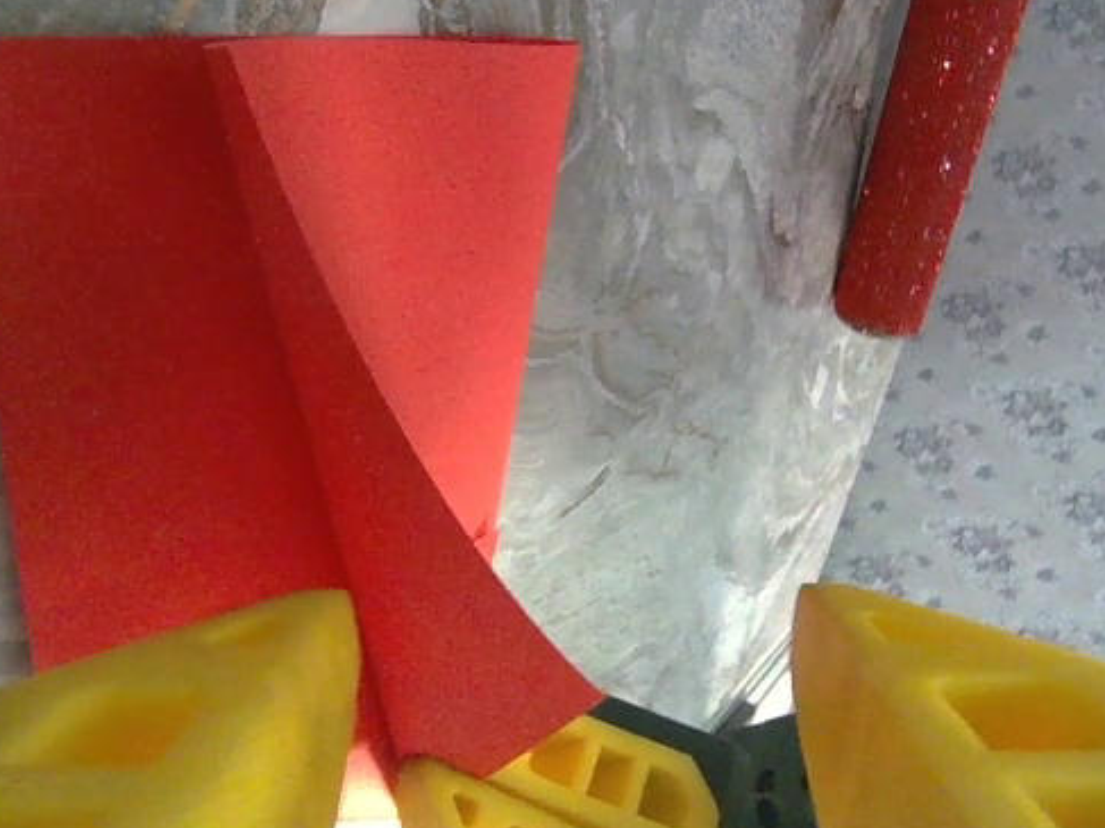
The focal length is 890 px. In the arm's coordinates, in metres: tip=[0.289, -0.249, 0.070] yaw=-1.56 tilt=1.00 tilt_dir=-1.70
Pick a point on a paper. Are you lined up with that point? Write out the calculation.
Paper: pixel (162, 345)
Where the gripper would land if lowered vertically: (226, 444)
Error right in the picture ≈ -0.005 m
Error up in the picture ≈ 0.018 m
Picture right, in the arm's axes = (cos(yaw), sin(yaw)) = (cos(-1.56), sin(-1.56)) = (0.011, -1.000)
Picture up, in the arm's axes = (-sin(yaw), cos(yaw)) = (1.000, 0.011)
Move = error right × picture right + error up × picture up = -0.005 × (0.011, -1.000) + 0.018 × (1.000, 0.011) = (0.018, 0.005) m
Goal = tip + move = (0.289, -0.249) + (0.018, 0.005) = (0.307, -0.244) m
Distance to move = √(0.018² + 0.005²) = 0.019 m
Lined up (within 0.02 m)? 0.019 < 0.02, so yes
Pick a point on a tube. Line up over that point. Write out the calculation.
Tube: pixel (947, 96)
Where the gripper would land if lowered vertically: (226, 444)
Error right in the picture ≈ 0.291 m
Error up in the picture ≈ -0.032 m (as if seen from straight overhead; perspective puts the point's pixel above the landing spot)
Picture right, in the arm's axes = (cos(yaw), sin(yaw)) = (cos(-1.56), sin(-1.56)) = (0.011, -1.000)
Picture up, in the arm's axes = (-sin(yaw), cos(yaw)) = (1.000, 0.011)
Move = error right × picture right + error up × picture up = 0.291 × (0.011, -1.000) + (-0.032) × (1.000, 0.011) = (-0.029, -0.291) m
Goal = tip + move = (0.289, -0.249) + (-0.029, -0.291) = (0.260, -0.540) m
Distance to move = √((-0.029)² + (-0.291)²) = 0.292 m
Lined up before the move (within 0.02 m)? 0.292 ≥ 0.02, so no
